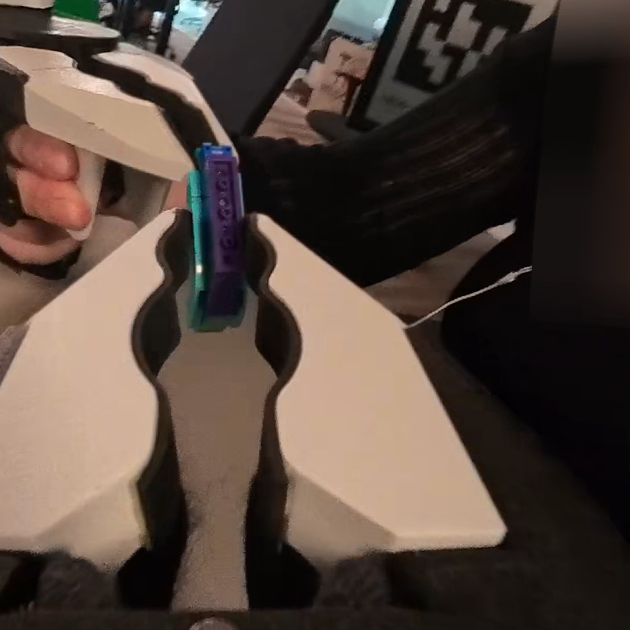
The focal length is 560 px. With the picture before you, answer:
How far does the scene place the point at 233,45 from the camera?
102.8cm

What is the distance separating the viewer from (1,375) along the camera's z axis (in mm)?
79

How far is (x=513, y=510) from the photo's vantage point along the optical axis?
0.243 ft

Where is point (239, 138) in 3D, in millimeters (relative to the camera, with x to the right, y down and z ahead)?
(-59, -132, 395)

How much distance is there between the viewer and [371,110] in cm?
94.6

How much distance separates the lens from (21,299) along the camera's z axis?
26.0 centimetres

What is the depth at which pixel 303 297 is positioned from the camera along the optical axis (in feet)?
0.343

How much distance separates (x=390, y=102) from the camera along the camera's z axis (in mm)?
930

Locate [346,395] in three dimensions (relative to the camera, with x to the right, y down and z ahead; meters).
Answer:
(0.004, 0.011, 0.085)

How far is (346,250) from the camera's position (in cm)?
41.4

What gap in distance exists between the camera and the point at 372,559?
0.222 feet
